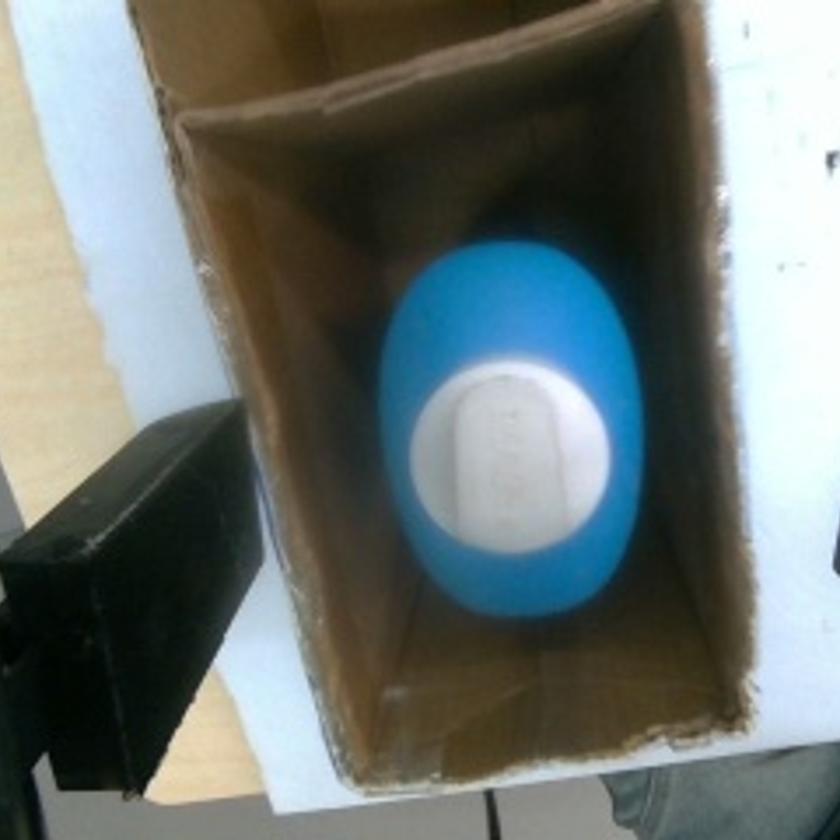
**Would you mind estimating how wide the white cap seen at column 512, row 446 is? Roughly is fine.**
Approx. 3 cm.

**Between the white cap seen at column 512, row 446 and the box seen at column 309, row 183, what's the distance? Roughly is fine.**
Approx. 13 cm.

